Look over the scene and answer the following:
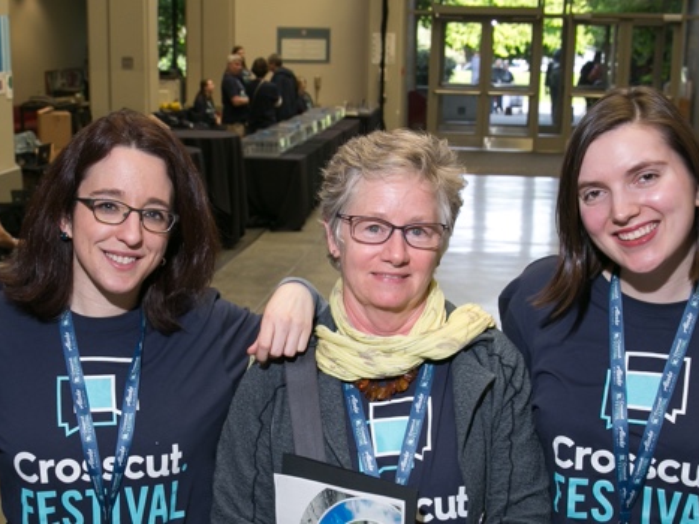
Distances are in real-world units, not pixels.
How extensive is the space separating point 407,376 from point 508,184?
12518 millimetres

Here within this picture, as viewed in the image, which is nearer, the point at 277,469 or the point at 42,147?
the point at 277,469

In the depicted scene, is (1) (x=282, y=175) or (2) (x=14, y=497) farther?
(1) (x=282, y=175)

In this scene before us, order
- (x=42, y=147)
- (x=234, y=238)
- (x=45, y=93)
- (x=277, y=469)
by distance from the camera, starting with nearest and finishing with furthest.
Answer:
(x=277, y=469) → (x=234, y=238) → (x=42, y=147) → (x=45, y=93)

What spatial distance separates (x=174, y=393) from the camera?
183 cm

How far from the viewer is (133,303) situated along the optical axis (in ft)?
6.29

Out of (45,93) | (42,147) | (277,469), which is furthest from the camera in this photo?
(45,93)

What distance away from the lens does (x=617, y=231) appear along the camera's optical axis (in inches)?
70.8

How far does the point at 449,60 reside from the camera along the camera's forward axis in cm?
1911

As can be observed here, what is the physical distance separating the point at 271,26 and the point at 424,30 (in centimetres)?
285

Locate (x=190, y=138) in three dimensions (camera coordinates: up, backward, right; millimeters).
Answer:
(1128, -9327, -1449)

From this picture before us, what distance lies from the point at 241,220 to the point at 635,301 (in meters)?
7.85

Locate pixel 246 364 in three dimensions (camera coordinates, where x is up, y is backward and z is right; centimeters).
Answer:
(-20, -196, -20)

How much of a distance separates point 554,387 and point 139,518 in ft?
2.59

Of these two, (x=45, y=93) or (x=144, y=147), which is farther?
(x=45, y=93)

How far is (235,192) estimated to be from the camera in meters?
9.64

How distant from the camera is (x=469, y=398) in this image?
1693mm

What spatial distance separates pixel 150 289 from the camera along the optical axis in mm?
1913

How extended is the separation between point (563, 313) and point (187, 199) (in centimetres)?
75

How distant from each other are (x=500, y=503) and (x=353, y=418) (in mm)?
284

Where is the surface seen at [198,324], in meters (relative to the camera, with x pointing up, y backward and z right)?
(-0.12, -1.93, -0.29)

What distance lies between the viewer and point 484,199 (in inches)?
493

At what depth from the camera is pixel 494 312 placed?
6.88 meters
